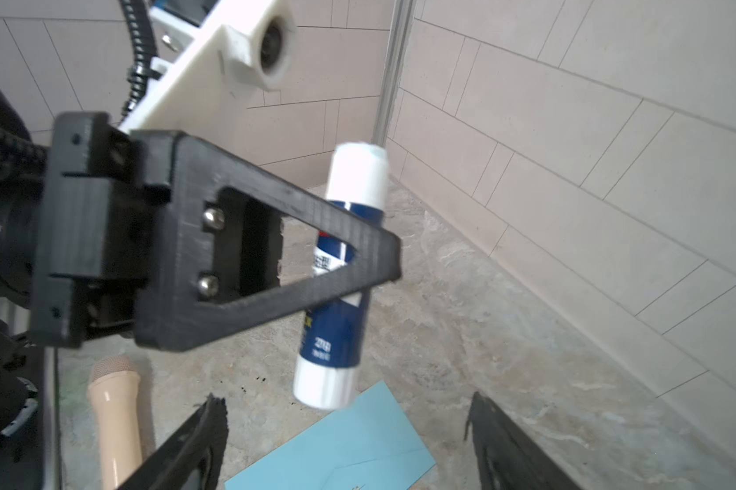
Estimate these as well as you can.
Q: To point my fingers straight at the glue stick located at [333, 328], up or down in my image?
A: Up
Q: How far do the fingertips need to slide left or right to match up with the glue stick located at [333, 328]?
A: 4 millimeters left
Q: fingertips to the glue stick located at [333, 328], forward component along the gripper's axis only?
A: 23 millimeters
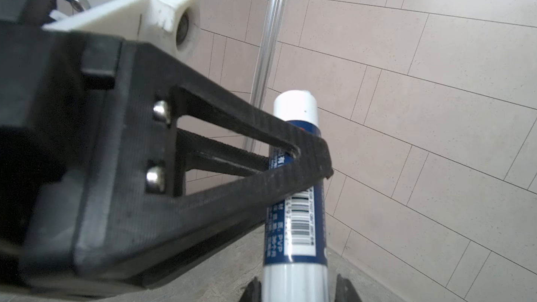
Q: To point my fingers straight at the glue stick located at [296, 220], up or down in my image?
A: Up
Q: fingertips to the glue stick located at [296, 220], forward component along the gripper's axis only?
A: 11 millimeters
